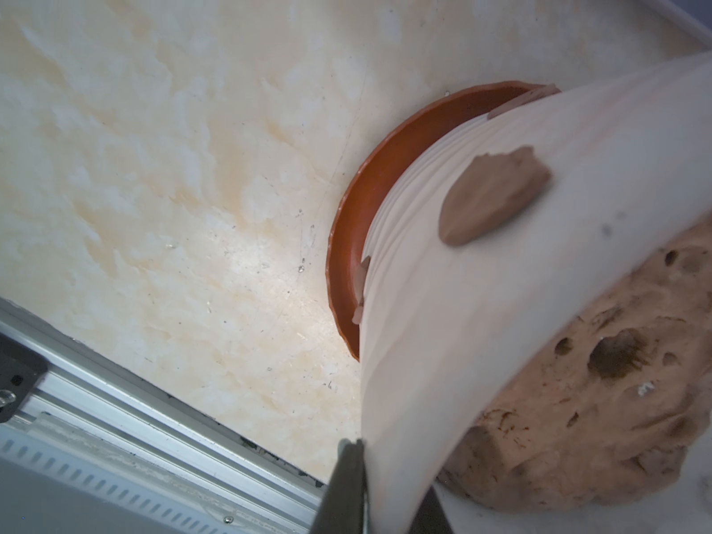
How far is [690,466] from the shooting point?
12.8cm

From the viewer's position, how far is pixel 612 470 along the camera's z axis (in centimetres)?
12.7

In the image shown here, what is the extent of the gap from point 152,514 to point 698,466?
1.462ft

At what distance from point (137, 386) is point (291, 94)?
0.255 meters

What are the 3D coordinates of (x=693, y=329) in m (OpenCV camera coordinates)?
(0.126, 0.022, 0.105)

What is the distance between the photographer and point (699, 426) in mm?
115

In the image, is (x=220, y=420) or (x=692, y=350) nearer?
(x=692, y=350)

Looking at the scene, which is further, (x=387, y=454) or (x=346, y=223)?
(x=346, y=223)

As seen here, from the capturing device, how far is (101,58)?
171 mm

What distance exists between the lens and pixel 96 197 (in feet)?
0.651

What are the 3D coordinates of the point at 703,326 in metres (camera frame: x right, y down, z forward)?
(0.129, 0.020, 0.105)

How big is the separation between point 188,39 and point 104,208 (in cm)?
11.2

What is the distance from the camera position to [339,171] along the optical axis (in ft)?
0.643

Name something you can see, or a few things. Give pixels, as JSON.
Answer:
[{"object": "thick oval flake", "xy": [491, 199]}]

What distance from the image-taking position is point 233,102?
0.180 m

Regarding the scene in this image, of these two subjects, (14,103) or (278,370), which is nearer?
(14,103)

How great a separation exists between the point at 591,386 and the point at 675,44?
0.203m

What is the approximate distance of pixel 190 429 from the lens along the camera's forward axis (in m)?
0.276
